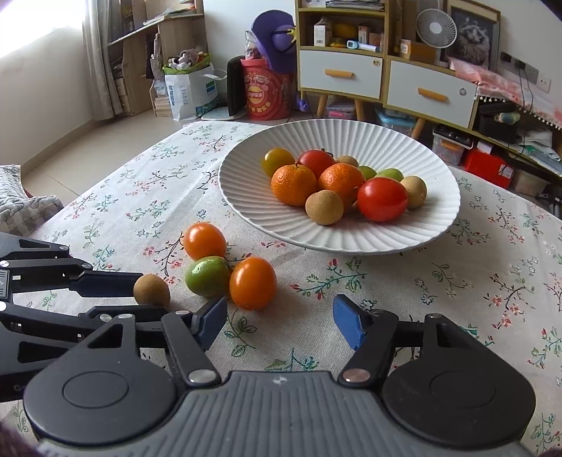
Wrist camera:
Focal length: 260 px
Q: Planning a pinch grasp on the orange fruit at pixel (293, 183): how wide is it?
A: 3.5 cm.
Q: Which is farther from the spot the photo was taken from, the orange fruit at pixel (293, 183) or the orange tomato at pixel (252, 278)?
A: The orange fruit.
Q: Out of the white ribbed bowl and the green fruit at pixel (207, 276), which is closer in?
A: The green fruit.
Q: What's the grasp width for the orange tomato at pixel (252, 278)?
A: 2.9 cm.
